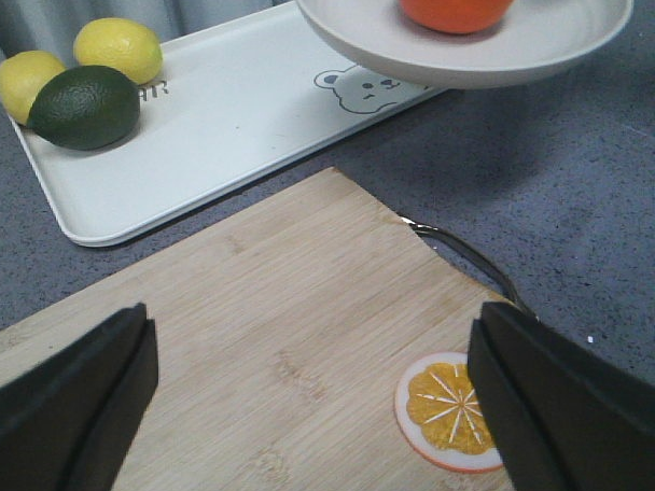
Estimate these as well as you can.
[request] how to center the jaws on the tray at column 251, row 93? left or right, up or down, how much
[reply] 50 mm to the left, 6 mm up.
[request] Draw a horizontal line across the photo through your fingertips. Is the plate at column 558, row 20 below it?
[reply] No.
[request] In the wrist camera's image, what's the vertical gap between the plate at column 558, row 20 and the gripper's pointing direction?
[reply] 69 mm up.
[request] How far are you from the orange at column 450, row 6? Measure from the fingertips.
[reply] 258 mm.
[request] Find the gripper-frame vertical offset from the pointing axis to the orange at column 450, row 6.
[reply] 77 mm up.
